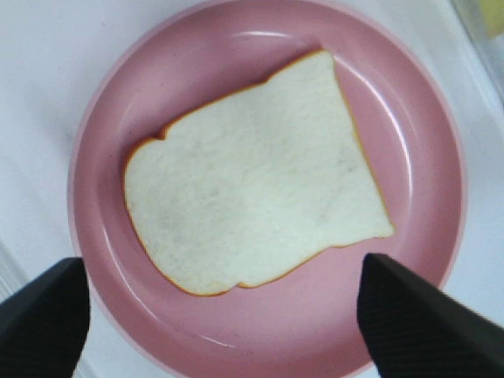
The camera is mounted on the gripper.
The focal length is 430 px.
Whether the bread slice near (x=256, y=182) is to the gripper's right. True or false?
true
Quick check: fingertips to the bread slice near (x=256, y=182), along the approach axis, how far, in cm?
about 10.4 centimeters
